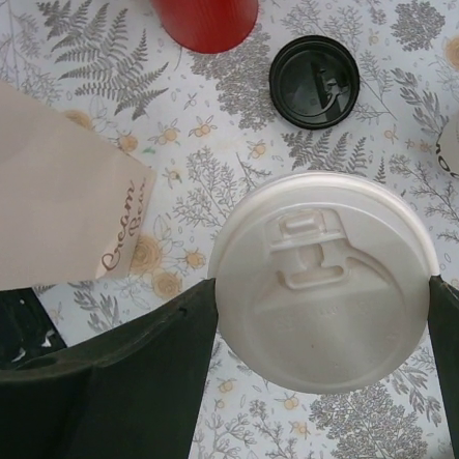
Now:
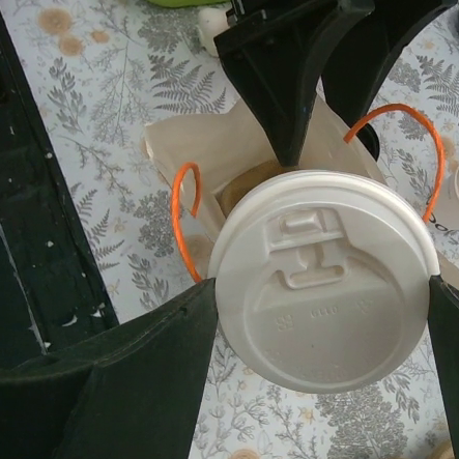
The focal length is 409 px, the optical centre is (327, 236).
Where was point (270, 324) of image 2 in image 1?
moved
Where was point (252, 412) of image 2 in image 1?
[235, 433]
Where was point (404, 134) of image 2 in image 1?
[401, 44]
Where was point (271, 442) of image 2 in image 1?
out of view
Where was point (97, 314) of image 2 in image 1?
[47, 343]
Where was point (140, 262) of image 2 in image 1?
[80, 279]
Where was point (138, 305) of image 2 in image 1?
[87, 328]
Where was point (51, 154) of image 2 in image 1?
out of view
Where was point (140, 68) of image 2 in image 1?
[31, 26]
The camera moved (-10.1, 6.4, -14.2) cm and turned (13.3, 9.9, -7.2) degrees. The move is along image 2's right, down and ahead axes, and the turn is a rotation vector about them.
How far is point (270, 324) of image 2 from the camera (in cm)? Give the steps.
In image 1: it moved, so can't triangulate
Estimated depth ≈ 14.8 cm
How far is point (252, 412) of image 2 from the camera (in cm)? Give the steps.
In image 1: (235, 433)
Lens distortion: small
Corrected for the turn = (235, 433) rotated by (-13.3, -9.9, 7.2) degrees = (97, 565)
Shift in x = 97 − 252 = -155 px
Pixels from centre = 97 − 327 = -230 px
Depth = (focal length × move right − pixels from centre × move ahead) ÷ shift = (409 × (-10.1) − (-230) × (-14.2)) ÷ (-155) = (-4130.9 − 3266) ÷ (-155) = -7396.9 ÷ (-155) = 47.7 cm
